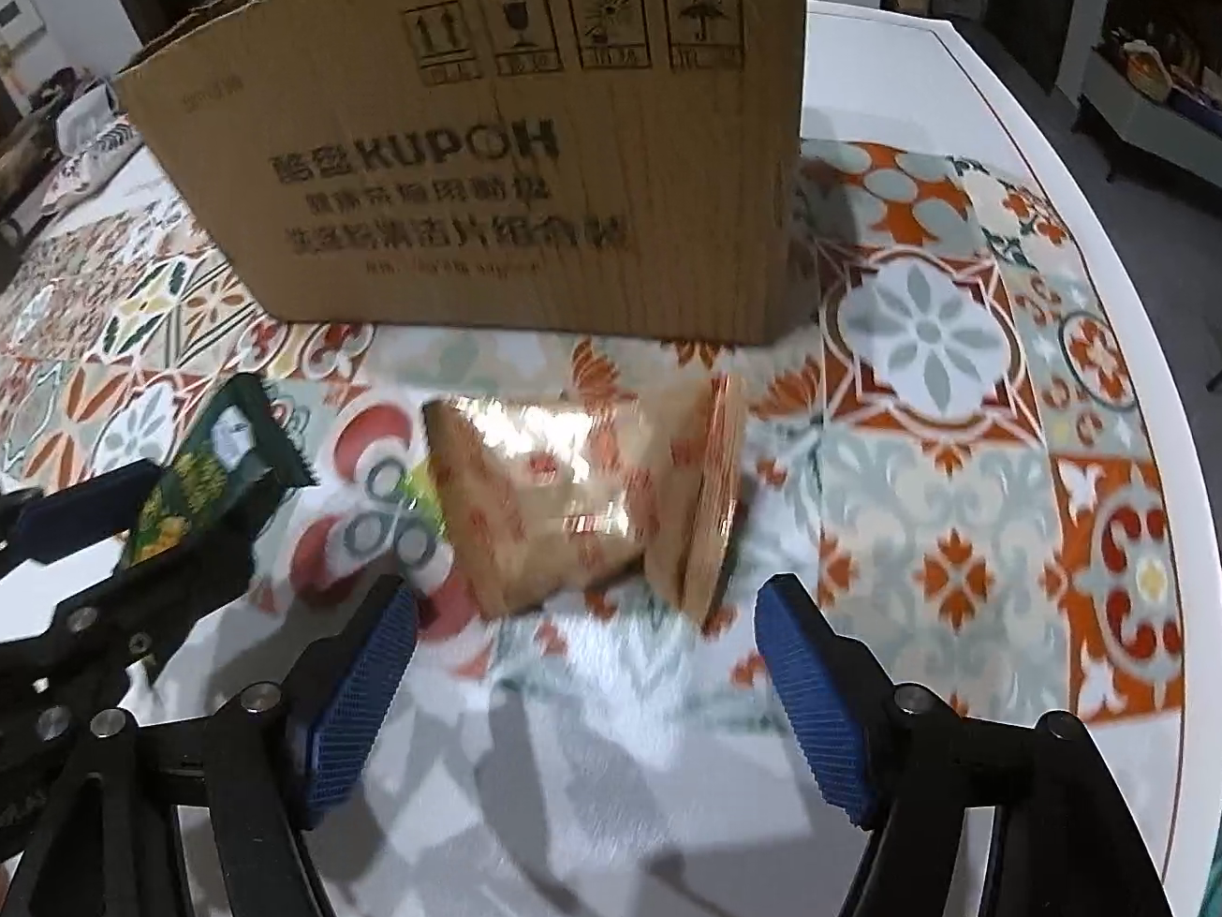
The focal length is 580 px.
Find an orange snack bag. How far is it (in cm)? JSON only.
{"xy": [554, 495], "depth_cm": 14.0}
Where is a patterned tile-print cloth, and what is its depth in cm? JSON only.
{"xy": [949, 465], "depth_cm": 16.5}
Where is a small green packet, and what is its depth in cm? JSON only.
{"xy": [237, 461], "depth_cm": 12.2}
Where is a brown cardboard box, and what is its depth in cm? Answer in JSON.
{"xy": [528, 106], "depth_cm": 13.1}
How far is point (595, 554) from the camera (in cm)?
13.8
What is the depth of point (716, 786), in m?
0.130
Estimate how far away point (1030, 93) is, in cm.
160.0
